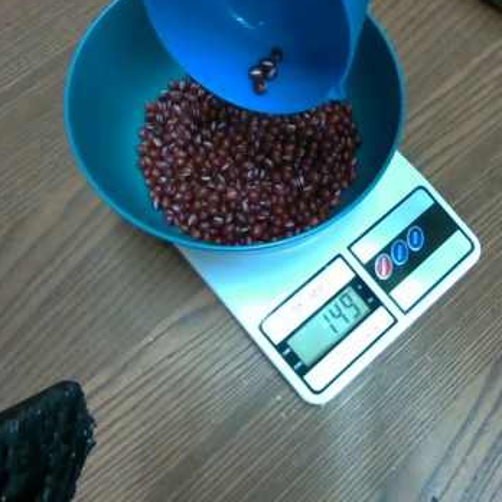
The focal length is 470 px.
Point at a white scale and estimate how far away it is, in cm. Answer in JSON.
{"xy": [325, 294], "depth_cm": 28.9}
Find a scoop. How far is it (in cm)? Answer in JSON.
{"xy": [222, 23], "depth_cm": 20.7}
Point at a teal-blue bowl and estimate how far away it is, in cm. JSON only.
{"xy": [123, 67], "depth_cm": 26.2}
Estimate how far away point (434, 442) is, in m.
0.285
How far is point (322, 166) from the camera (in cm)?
27.5
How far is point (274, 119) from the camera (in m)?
0.285
